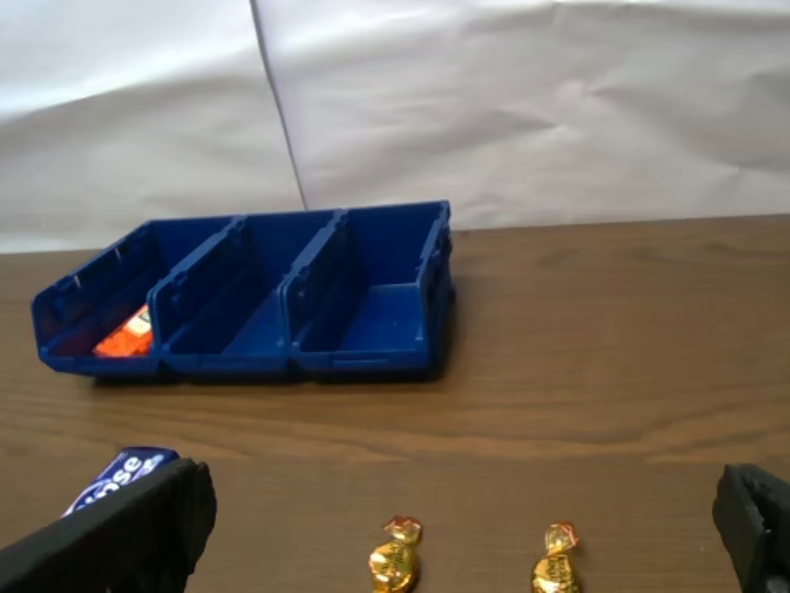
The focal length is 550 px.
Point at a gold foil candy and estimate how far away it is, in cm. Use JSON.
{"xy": [394, 558], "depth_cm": 26.2}
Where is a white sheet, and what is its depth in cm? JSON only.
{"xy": [113, 127], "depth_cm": 60.4}
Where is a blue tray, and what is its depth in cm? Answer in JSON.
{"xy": [286, 294], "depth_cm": 37.2}
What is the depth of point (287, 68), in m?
0.545
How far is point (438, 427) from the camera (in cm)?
35.2
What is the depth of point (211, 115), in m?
0.579
